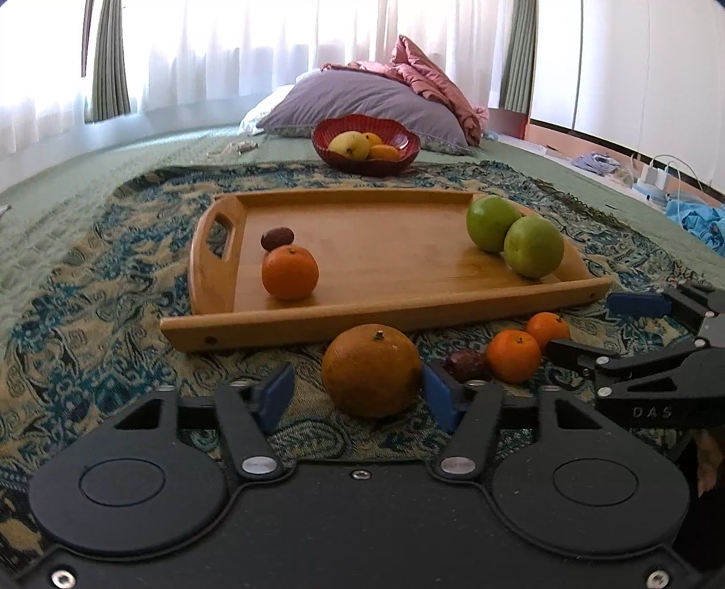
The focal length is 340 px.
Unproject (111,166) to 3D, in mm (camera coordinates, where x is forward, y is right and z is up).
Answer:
(781, -767, 365)

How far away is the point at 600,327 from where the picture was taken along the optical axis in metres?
0.241

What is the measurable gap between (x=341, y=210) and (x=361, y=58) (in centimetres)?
148.2

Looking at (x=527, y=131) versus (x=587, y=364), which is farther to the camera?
(x=527, y=131)

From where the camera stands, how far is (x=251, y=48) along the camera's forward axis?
131.2 centimetres

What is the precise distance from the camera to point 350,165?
590 millimetres

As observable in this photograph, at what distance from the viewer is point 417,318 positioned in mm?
223

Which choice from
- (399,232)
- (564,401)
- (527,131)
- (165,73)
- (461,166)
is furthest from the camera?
(527,131)

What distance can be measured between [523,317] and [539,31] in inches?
76.79

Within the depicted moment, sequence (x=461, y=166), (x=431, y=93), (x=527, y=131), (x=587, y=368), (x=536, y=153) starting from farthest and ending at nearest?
(x=527, y=131) > (x=536, y=153) > (x=431, y=93) > (x=461, y=166) > (x=587, y=368)

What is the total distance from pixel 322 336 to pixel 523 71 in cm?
202.9

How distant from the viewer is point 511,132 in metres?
1.776

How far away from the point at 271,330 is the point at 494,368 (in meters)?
0.139

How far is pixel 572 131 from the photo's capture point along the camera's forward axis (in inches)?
50.35

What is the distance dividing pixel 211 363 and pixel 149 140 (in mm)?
1555

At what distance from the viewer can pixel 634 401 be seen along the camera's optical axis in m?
0.111

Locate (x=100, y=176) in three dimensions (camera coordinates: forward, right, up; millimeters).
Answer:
(671, -696, 290)

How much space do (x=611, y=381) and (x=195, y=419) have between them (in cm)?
19.0

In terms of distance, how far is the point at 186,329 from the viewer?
0.185 metres

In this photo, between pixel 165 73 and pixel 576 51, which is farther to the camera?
pixel 165 73

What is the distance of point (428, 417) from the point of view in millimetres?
169

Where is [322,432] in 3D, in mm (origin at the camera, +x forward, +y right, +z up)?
(160, -20, -75)

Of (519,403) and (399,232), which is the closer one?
(519,403)
